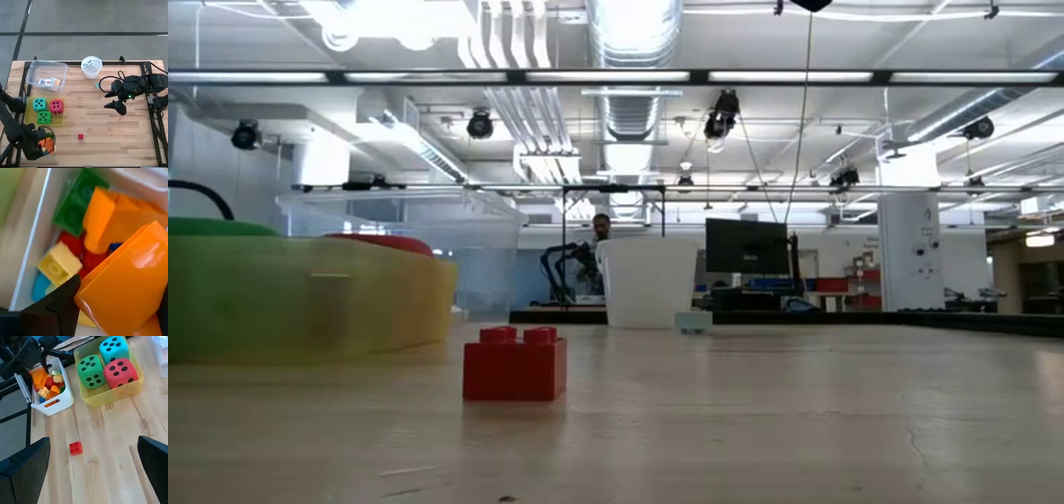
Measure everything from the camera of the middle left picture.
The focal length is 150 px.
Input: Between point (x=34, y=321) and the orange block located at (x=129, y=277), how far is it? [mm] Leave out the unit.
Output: 48
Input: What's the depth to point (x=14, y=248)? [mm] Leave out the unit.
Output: 207
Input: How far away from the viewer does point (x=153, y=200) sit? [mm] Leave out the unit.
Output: 151
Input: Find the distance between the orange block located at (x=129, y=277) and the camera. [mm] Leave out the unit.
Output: 75
